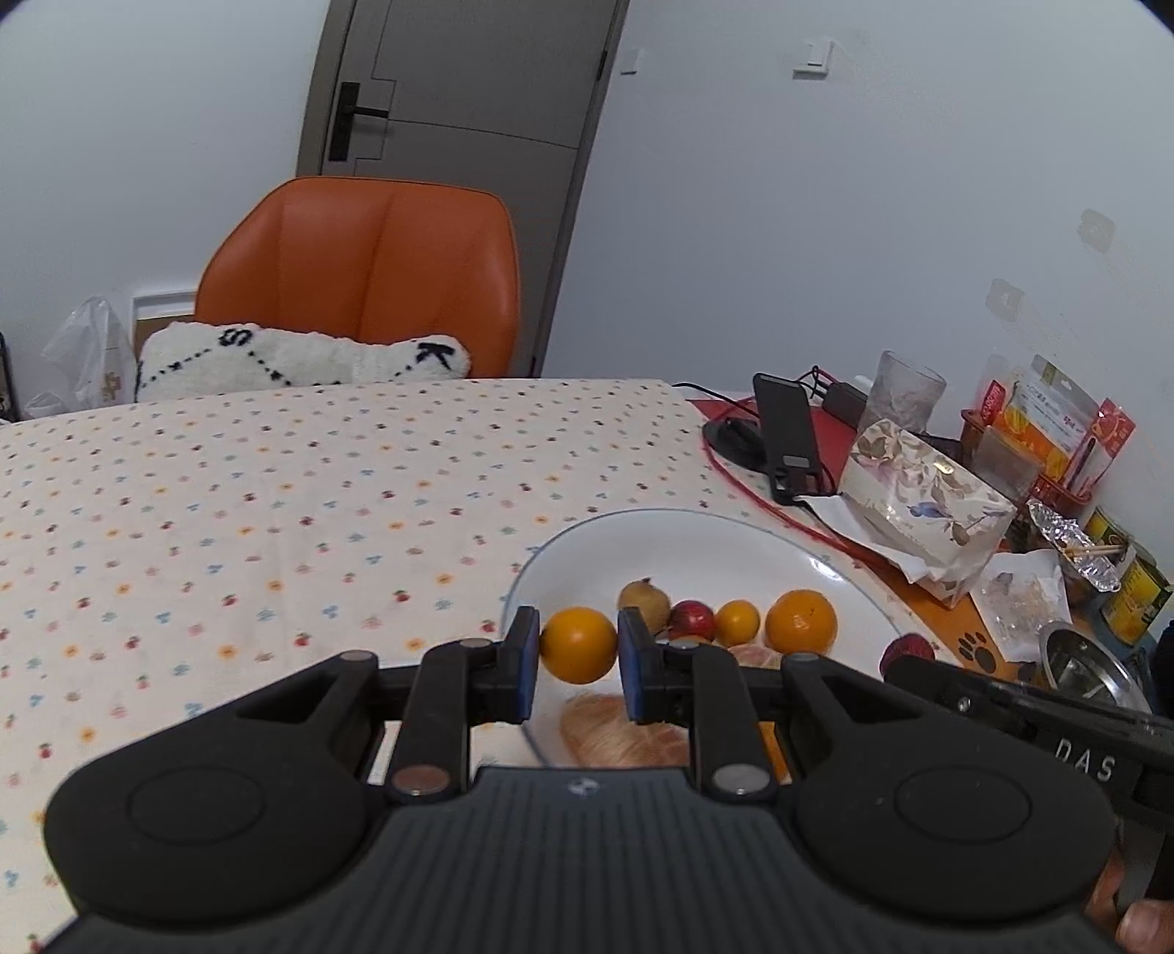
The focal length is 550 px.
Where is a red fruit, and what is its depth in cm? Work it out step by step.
Position in the image: (692, 618)
Edge pixels: (669, 618), (715, 621)
Size in pixels = sqrt((715 - 669)^2 + (621 - 618)^2) = 46 px
Real size: about 2.2 cm
Distance = focal length * real size / size in pixels = 550 * 2.2 / 46 = 26.3 cm
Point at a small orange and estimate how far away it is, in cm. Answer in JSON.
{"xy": [578, 650], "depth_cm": 13.8}
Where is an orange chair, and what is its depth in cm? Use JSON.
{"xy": [367, 272], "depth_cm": 68.6}
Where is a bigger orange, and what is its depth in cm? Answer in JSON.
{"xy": [802, 622], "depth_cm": 24.8}
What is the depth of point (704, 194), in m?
1.131
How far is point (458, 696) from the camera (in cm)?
8.3
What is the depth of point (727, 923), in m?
0.037
